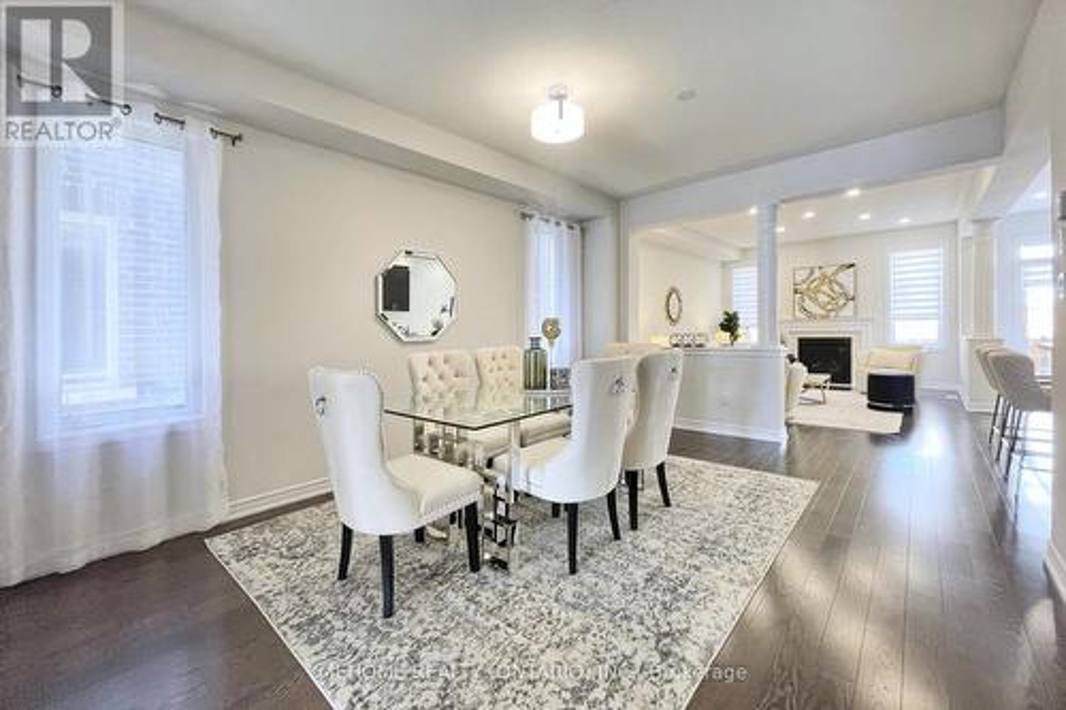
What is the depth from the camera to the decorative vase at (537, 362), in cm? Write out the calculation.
Opposite edges: (535, 335), (536, 390)
Physical span across the view ≈ 38.1 cm
Apparent span = sqrt((536 - 535)^2 + (390 - 335)^2) = 55 px
Focal length ≈ 450 px
Depth = focal length * physical span / apparent span = 450 * 38.1 / 55 = 311.7 cm
